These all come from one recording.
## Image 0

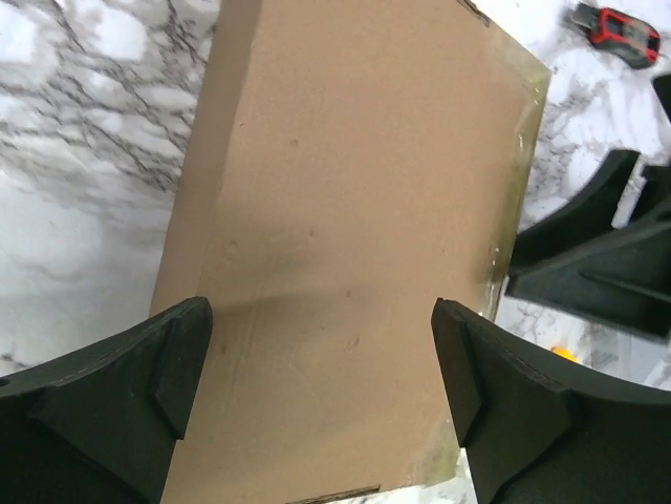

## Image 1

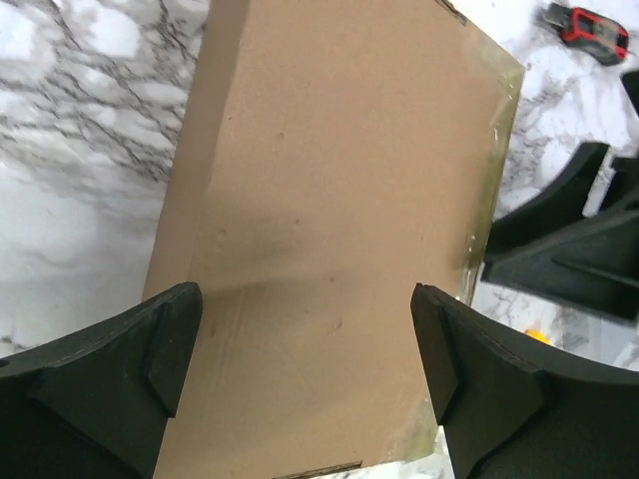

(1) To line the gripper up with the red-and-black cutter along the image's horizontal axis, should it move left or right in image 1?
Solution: right
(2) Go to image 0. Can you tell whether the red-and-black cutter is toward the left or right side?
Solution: right
